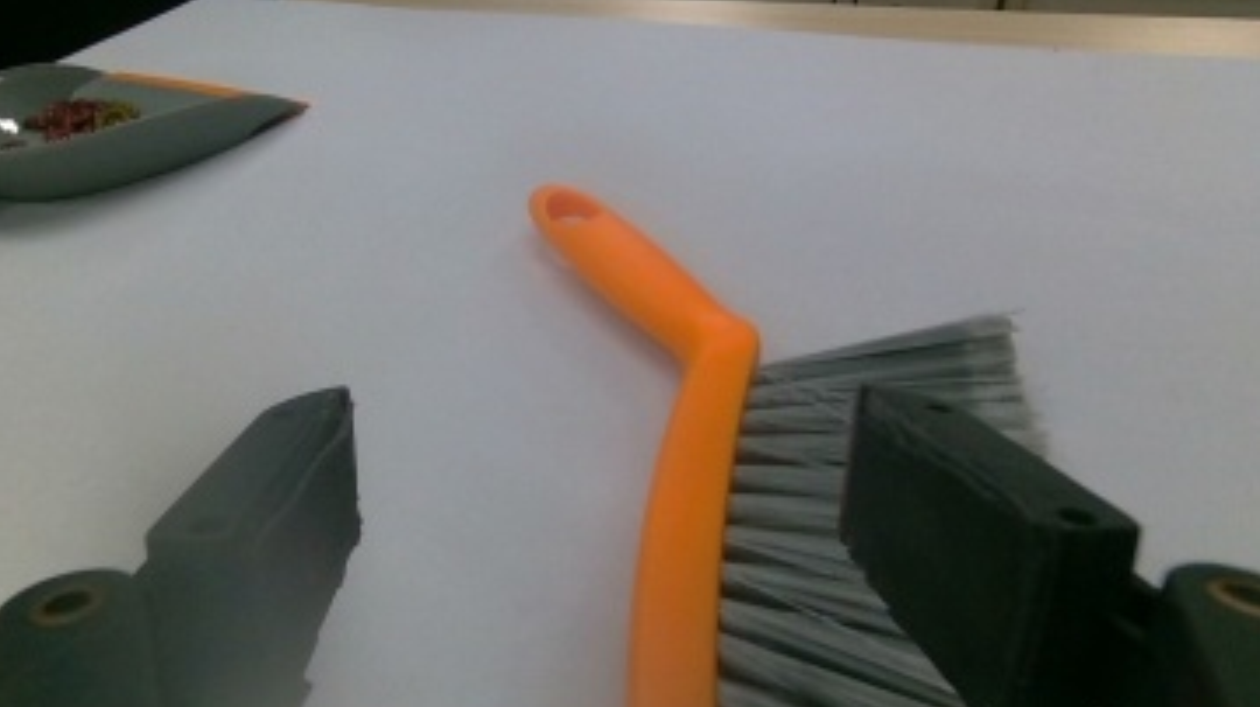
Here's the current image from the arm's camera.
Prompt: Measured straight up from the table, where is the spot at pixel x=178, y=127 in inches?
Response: It's 0.6 in up.

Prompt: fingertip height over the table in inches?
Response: The tips are 2.4 in up.

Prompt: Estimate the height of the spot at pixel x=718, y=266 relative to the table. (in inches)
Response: Its height is 0.0 in.

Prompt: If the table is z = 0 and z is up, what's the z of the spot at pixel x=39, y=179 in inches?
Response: Its height is 0.8 in.

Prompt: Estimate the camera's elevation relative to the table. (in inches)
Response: It's 5.6 in up.

